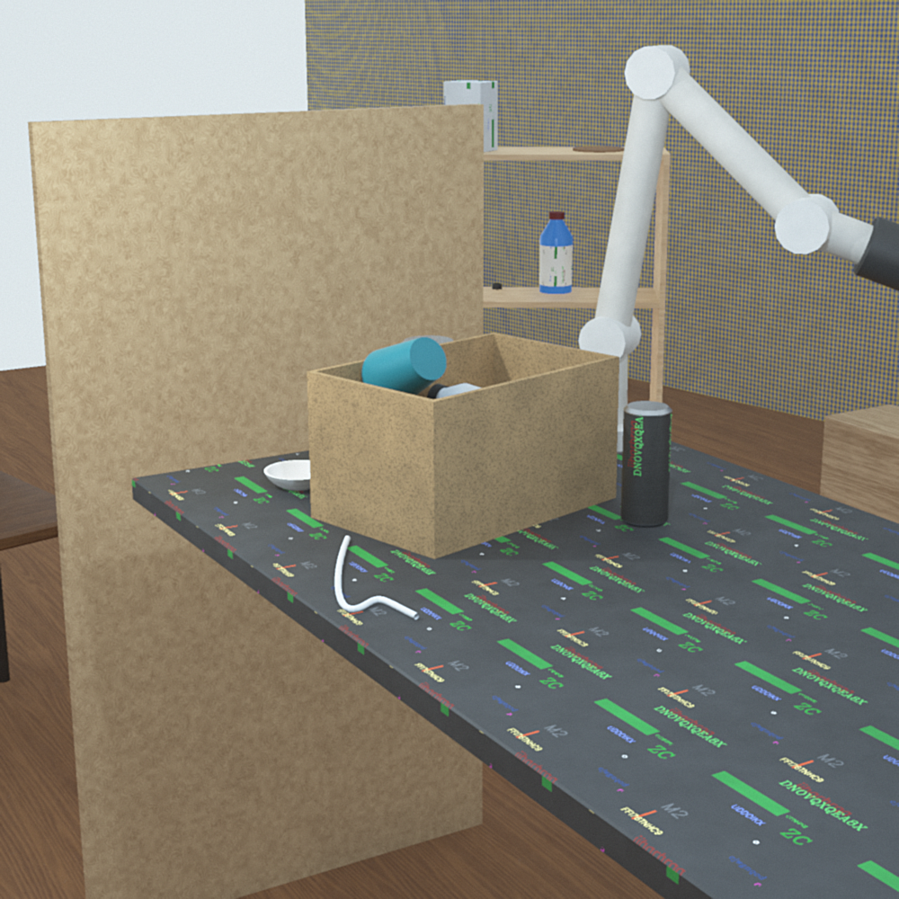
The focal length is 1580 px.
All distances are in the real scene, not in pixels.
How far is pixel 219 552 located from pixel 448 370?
1.210 feet

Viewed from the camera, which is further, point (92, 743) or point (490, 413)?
point (92, 743)

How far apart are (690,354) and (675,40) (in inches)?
43.81

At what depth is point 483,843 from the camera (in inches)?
105.08

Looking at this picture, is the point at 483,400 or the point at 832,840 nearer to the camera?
the point at 832,840

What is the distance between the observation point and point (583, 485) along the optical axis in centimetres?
181.0

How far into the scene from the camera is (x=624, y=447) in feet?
5.714

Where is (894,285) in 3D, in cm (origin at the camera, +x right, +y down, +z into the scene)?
(51.4, -18.9, 181.8)

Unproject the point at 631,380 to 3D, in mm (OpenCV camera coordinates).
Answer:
(688, -260, 5954)

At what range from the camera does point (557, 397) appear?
1.749m

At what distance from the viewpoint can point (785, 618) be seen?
58.67 inches

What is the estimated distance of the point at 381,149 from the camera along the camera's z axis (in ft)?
7.652

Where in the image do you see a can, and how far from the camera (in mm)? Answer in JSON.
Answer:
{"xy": [645, 464], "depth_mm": 1727}

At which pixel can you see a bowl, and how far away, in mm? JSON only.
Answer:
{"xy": [290, 475], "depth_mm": 1931}

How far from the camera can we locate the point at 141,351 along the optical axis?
221.4 centimetres

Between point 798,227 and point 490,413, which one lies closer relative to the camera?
point 490,413

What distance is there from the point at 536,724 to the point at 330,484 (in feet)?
1.815

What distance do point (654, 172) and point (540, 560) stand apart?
22.36 inches

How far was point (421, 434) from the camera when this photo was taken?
5.355 feet
